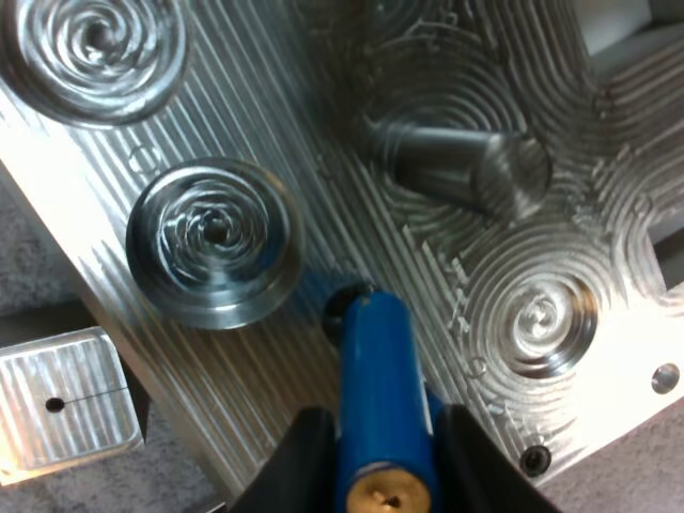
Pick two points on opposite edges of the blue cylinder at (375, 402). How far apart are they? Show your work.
Real size ~ 1.4 cm
Endpoints: (341, 402), (425, 402)
Size in the image = 425 - 341 = 84 px
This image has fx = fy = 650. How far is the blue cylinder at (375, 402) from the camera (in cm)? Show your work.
Distance = focal length * real size / size in the image = 650 * 1.4 / 84 = 10.8 cm
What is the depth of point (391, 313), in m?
0.143
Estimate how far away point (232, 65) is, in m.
0.142
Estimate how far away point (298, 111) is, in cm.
14.8
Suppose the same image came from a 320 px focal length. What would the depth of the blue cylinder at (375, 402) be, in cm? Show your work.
Distance = focal length * real size / size in the image = 320 * 1.4 / 84 = 5.3 cm
